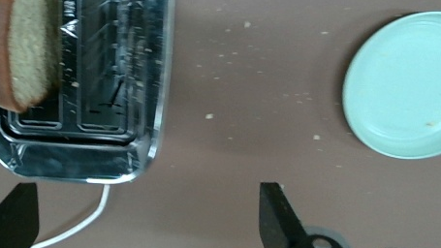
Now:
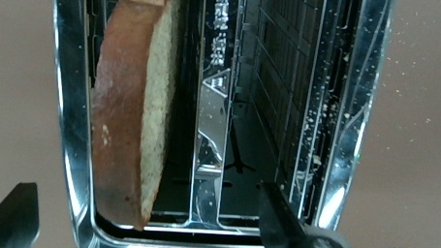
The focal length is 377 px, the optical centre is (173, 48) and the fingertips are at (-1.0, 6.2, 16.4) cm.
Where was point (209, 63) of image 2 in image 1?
[64, 16]
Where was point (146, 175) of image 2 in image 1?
[18, 75]
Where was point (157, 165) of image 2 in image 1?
[35, 81]
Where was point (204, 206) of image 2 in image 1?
[69, 113]
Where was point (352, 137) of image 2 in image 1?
[156, 66]
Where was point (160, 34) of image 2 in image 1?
out of view
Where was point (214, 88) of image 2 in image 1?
[68, 32]
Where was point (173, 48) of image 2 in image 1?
[49, 12]
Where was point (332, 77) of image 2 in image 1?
[137, 26]
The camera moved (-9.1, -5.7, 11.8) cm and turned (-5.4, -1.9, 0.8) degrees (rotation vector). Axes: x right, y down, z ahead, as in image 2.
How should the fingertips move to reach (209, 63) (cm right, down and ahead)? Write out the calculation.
Match in image 1: (64, 16)
Lens distortion: small
Corrected for the turn = (64, 16) rotated by (5.4, 1.9, -0.8) degrees = (75, -18)
Shift in x = 75 - 209 = -134 px
Pixels from centre = 75 - 173 = -98 px
Depth = (focal length * move right - pixels from centre * move ahead) / shift = (377 * (-9.1) - (-98) * 11.8) / (-134) = (-3430.7 - (-1156.4)) / (-134) = -2274.3 / (-134) = 17.0 cm
Right of the camera = (x - centre x) * depth / focal length = (209 - 173) * 17.0 / 377 = 1.6 cm
Down from the camera = (y - centre y) * depth / focal length = (63 - 48) * 17.0 / 377 = 0.7 cm
Offset = (right, down, depth) - fingertips = (1.6, 0.7, 17.0) - (-1.0, 6.2, 16.4) = (2.6, -5.5, 0.6) cm
Between the fingers? no
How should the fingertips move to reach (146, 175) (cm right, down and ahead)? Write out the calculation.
Match in image 1: (18, 75)
Lens distortion: small
Corrected for the turn = (18, 75) rotated by (5.4, 1.9, -0.8) degrees = (33, 41)
Shift in y = 41 - 175 = -134 px
Pixels from centre = 41 - 48 = -7 px
Depth = (focal length * move down - pixels from centre * move ahead) / shift = (377 * (-5.7) - (-7) * 11.8) / (-134) = (-2148.9 - (-82.6)) / (-134) = -2066.3 / (-134) = 15.4 cm
Right of the camera = (x - centre x) * depth / focal length = (146 - 173) * 15.4 / 377 = -1.1 cm
Down from the camera = (y - centre y) * depth / focal length = (175 - 48) * 15.4 / 377 = 5.2 cm
Offset = (right, down, depth) - fingertips = (-1.1, 5.2, 15.4) - (-1.0, 6.2, 16.4) = (-0.1, -1.0, -1.0) cm
Between the fingers? maybe
